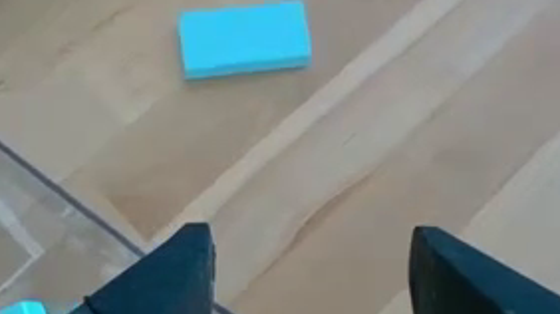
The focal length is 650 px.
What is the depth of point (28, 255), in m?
0.289
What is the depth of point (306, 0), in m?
0.333
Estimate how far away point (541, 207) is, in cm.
30.7
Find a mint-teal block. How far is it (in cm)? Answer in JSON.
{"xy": [237, 40], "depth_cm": 31.0}
